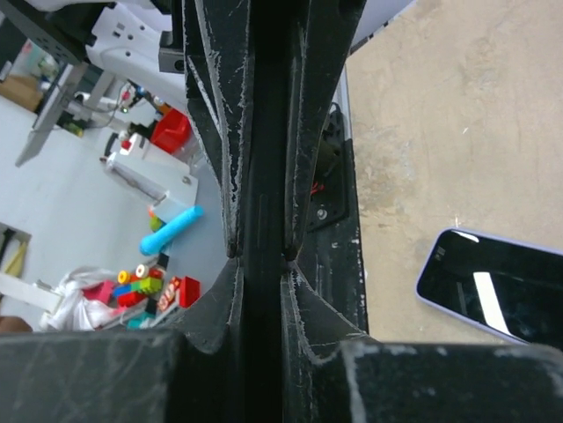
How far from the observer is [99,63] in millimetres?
428

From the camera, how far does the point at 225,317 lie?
0.085 meters

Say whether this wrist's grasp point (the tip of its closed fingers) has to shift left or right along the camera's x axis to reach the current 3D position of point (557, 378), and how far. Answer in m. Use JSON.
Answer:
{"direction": "right", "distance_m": 0.031}

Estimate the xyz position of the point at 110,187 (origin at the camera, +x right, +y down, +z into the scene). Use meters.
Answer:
(-1.293, -0.182, 2.829)

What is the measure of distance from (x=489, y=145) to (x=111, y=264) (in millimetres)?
2635

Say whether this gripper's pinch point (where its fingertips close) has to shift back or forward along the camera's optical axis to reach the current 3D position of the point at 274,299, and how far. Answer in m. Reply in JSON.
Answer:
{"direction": "back", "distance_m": 0.046}

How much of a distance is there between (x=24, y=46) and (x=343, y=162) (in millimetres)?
960

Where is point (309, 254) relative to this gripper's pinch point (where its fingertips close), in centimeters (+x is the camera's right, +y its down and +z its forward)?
(4.2, 2.7, 35.1)

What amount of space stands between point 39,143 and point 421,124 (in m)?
1.131

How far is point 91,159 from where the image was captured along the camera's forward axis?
2.826 metres

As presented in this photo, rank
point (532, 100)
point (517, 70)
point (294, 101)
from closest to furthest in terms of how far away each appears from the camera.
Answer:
point (294, 101) < point (532, 100) < point (517, 70)

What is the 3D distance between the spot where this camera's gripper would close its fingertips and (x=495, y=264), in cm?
24.4

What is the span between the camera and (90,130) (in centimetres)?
283.5

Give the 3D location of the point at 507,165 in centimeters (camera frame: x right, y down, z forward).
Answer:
(20.6, -4.2, 35.5)

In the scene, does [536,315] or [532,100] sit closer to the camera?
[536,315]

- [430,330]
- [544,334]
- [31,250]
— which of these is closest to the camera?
[544,334]

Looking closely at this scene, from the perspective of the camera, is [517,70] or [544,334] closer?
[544,334]

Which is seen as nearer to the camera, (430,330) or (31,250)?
(430,330)

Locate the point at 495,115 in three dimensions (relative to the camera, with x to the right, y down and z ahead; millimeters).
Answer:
(214, -96, 388)

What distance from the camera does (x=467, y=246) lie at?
0.336m

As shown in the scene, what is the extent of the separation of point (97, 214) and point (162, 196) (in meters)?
2.100

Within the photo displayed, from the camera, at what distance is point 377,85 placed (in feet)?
1.832

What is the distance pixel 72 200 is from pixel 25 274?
1.983ft

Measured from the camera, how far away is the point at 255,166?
0.118 m

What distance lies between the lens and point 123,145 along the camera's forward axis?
0.892 metres

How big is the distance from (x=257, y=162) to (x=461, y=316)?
0.269 meters

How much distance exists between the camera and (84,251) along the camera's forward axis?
98.00 inches
